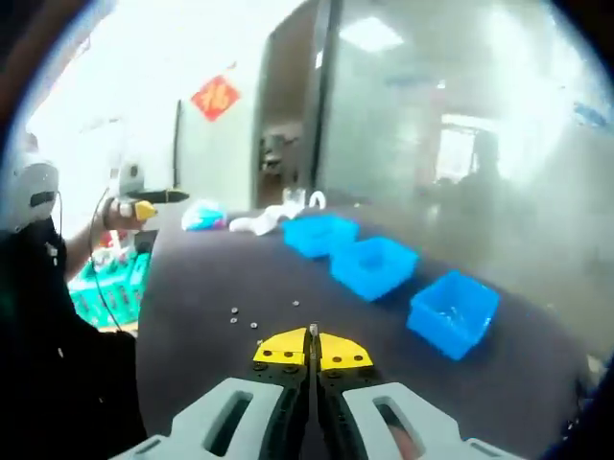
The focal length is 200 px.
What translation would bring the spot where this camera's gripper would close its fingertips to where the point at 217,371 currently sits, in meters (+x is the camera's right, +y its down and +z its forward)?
(-0.128, 0.100, 0.048)

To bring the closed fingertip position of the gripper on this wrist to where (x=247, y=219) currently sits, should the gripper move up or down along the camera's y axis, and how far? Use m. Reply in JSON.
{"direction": "up", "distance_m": 0.103}

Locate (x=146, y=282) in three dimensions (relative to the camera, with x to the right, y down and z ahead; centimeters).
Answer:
(-34.0, 9.0, 28.7)

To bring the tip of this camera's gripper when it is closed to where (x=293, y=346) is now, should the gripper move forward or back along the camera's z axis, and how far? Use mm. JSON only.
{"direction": "back", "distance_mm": 43}

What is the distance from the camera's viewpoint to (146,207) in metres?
0.230

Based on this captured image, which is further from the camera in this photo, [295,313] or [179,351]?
[295,313]

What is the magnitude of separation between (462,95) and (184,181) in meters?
1.878

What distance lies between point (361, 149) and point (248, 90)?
4.476 feet

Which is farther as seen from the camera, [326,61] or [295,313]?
[326,61]

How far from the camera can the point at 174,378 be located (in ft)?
0.479

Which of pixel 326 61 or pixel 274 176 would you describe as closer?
pixel 326 61

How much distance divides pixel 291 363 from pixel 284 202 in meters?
0.718

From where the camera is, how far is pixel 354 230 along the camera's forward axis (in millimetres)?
508

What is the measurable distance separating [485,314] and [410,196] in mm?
433

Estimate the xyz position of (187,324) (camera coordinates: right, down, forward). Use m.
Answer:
(-0.189, 0.127, 0.230)

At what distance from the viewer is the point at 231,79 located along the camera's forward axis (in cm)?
122.2

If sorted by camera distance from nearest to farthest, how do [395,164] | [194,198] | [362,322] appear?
[362,322]
[395,164]
[194,198]

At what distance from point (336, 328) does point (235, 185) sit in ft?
5.547

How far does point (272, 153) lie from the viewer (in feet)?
5.274

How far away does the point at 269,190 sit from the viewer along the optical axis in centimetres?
178.2

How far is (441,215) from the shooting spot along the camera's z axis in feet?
1.647

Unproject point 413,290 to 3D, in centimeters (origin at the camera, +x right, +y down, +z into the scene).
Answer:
(18.4, 10.5, 35.7)

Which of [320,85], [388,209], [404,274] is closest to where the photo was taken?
[404,274]

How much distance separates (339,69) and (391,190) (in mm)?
617

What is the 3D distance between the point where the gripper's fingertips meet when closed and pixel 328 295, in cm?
21.4

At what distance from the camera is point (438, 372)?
18.4cm

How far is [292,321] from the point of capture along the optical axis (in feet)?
0.897
